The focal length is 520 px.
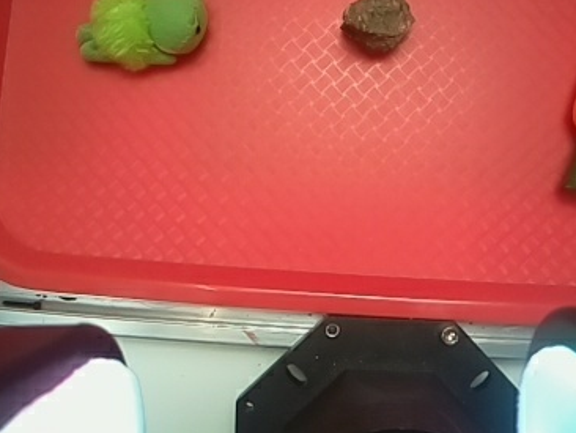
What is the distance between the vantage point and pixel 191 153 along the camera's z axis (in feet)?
0.977

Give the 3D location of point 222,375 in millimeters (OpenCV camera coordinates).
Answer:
(-38, 92, 310)

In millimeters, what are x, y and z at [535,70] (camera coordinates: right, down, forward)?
(142, -83, 282)

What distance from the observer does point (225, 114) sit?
296 mm

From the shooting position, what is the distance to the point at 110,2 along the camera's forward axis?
0.272 m

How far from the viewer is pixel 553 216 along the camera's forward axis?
0.284 m

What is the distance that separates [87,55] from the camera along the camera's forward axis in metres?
0.292

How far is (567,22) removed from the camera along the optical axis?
0.920ft

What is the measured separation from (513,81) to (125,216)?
9.28 inches

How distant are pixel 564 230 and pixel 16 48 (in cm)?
33.9

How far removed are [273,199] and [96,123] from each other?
0.112 metres

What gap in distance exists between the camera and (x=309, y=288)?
28.4 centimetres

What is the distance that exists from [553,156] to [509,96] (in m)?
0.042

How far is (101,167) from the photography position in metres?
0.302

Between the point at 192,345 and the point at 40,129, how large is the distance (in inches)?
6.11

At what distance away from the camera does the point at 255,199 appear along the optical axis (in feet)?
0.971

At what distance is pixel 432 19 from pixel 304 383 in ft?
0.704

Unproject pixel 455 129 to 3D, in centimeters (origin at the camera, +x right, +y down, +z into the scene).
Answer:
(9.5, -4.8, 28.7)
